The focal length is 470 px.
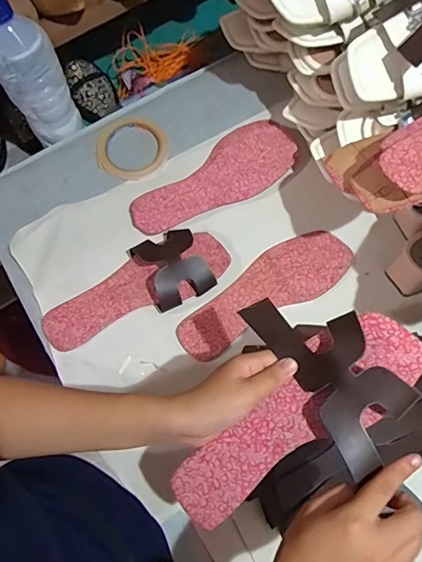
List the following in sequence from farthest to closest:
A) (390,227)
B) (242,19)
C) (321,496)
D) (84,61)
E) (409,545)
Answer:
(84,61) → (242,19) → (390,227) → (321,496) → (409,545)

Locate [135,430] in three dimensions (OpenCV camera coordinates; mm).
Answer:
(-62, 123, 385)

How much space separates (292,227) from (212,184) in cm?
12.2

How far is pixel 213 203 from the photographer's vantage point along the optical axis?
63.4cm

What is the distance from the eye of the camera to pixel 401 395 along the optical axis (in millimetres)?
367

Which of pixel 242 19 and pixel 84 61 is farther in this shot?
pixel 84 61

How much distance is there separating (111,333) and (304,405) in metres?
0.276

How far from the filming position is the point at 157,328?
584 mm

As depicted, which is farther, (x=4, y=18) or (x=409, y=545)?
(x=4, y=18)

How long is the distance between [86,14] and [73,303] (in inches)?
17.38

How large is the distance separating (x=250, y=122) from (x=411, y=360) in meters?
0.435

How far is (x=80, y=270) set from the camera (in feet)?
2.009

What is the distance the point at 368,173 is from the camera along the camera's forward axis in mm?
495

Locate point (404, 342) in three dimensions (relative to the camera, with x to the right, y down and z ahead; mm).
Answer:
(159, 51, 386)

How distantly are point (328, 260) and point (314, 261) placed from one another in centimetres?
1.8

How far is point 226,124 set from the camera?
69.2 centimetres

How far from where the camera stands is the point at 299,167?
2.145 feet

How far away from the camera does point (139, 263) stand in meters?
0.607

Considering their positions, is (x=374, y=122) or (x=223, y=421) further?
(x=374, y=122)

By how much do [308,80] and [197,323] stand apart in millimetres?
338

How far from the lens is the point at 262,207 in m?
0.641

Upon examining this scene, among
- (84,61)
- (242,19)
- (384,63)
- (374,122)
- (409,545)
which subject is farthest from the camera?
(84,61)

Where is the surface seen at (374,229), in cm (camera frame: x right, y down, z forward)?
(21.5, -6.8, 61.9)
